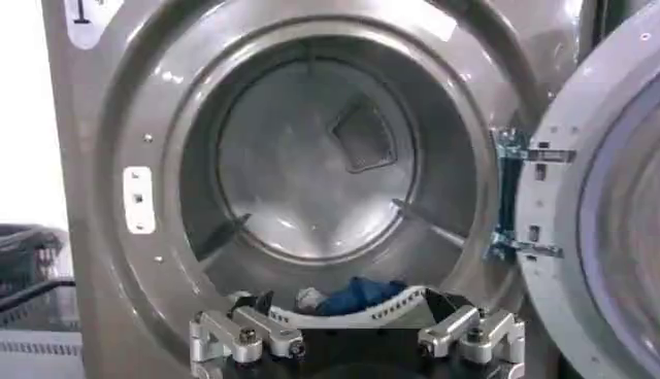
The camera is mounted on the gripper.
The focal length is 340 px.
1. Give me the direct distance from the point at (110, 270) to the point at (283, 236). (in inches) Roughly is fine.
About 2 in
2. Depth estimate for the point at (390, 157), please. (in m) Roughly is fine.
About 0.08 m
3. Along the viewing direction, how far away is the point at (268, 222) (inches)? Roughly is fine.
About 3 in
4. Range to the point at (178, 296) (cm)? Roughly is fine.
About 3 cm
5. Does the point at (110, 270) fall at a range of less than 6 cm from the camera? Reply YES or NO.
YES
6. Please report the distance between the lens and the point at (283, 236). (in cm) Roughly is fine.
About 8 cm
